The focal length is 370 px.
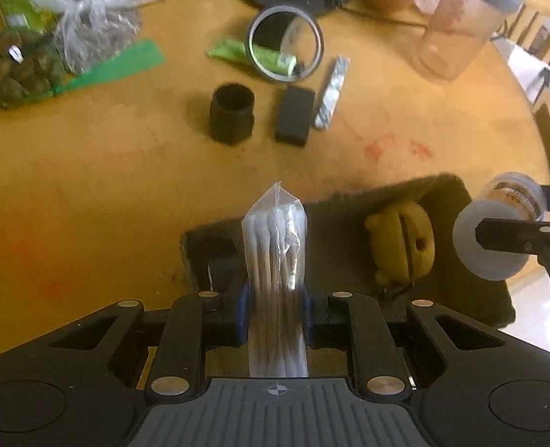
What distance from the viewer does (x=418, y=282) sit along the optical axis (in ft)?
1.043

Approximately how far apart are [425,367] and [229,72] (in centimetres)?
37.1

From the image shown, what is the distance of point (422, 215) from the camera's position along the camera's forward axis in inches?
11.13

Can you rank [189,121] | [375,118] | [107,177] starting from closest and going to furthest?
[107,177]
[189,121]
[375,118]

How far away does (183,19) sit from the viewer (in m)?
0.401

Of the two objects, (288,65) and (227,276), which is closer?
(227,276)

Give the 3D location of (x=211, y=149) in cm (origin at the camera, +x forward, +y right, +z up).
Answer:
(33.8, -6.0, 7.0)

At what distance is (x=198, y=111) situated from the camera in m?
0.351

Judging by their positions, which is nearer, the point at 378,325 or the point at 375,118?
the point at 378,325

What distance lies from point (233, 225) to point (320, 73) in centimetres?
25.0

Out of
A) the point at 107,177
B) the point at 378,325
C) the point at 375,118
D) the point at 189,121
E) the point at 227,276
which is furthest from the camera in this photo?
the point at 375,118

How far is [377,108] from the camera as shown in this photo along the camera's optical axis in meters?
0.396

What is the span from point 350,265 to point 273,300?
0.646 ft

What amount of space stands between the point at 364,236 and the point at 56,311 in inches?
10.89

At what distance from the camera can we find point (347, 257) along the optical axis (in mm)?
316

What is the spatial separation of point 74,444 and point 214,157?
1.010 feet

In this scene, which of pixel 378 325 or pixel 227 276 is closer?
pixel 378 325

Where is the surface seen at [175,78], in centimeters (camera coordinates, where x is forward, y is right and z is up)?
(36.2, -10.8, 15.4)

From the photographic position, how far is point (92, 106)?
13.08 inches

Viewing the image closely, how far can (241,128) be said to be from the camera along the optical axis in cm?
32.3

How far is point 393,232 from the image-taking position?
0.280m

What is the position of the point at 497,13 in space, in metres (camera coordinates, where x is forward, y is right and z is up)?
(0.304, 0.251, 0.230)

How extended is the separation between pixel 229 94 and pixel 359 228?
0.559 feet
